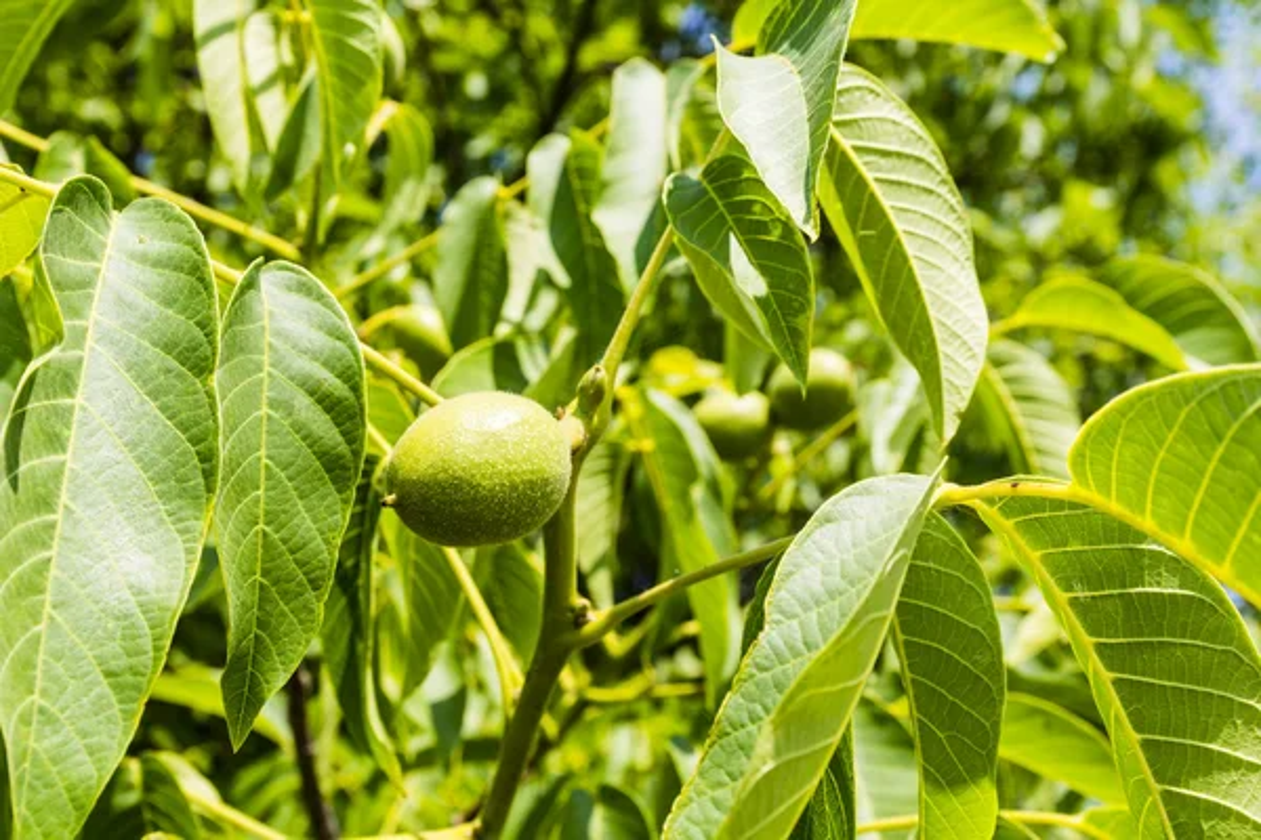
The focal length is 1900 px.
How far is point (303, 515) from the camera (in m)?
0.415
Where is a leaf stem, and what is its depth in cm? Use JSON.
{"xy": [671, 589], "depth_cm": 47.3}
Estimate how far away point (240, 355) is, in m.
0.428
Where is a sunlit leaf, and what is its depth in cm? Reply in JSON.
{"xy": [282, 473], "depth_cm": 41.8}
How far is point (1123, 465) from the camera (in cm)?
40.5
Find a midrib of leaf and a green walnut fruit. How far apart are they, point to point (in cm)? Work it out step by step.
Midrib of leaf: at (61, 505), depth ≈ 38.6 cm
Green walnut fruit: at (480, 469), depth ≈ 44.0 cm
Offset in the image plane ≈ 8.1 cm
Depth offset = 44.0 − 38.6 = 5.4 cm
Total distance = √(offset in the image plane² + depth offset²) = √(8.1² + 5.4²) = 9.7 cm
